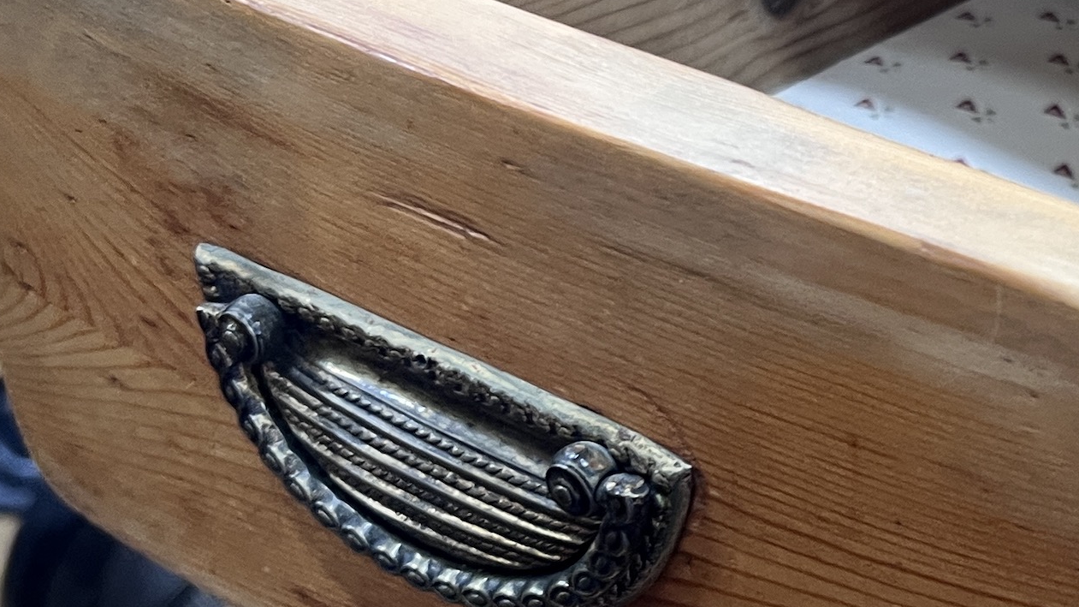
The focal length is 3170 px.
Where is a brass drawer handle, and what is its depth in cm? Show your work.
Position in the image: (437, 455)
Opposite edges: (196, 318), (661, 571)
Size in pixels = sqrt((661 - 196)^2 + (571 - 318)^2) = 529 px
Real size ≈ 11.5 cm
Depth = focal length * real size / size in pixels = 3170 * 11.5 / 529 = 68.9 cm
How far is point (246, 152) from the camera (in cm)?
68.1
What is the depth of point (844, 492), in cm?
62.7
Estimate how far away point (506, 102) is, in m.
0.62
